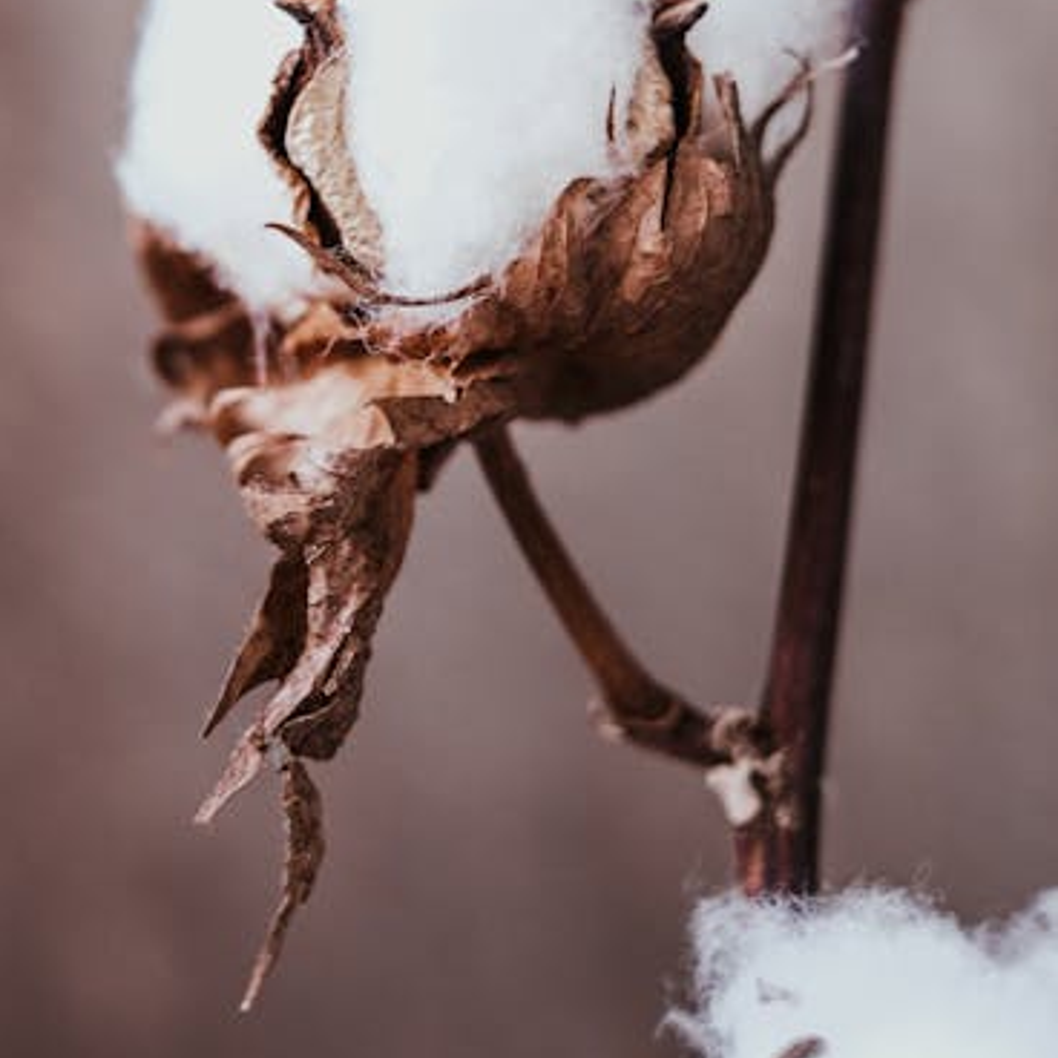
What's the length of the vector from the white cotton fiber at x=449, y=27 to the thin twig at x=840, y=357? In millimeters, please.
53mm
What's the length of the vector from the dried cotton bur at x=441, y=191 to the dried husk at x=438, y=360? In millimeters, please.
15mm
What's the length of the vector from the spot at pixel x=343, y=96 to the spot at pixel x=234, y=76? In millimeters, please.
20mm
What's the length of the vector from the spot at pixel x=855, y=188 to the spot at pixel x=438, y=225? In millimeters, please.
48mm
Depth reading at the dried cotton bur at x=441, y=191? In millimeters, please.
266mm
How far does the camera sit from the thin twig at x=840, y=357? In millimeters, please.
295mm
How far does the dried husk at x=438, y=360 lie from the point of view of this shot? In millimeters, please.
270mm
